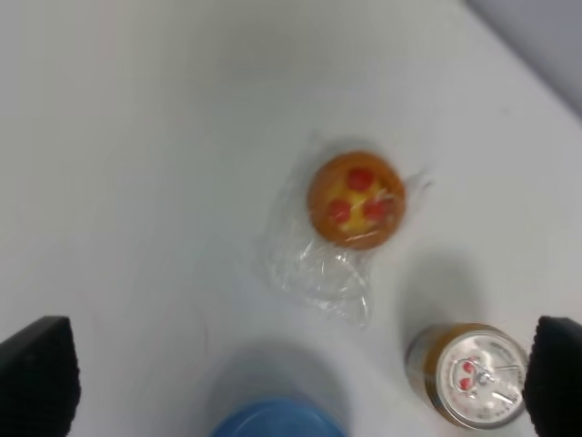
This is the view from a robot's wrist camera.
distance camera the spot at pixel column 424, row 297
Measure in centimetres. 44.0 cm
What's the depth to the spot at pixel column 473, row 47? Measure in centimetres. 48.2 cm
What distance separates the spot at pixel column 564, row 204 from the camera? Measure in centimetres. 45.9 cm
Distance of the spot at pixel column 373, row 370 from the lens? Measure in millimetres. 433 mm
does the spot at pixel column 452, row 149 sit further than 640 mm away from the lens no
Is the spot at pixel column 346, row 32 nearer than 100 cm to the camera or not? yes
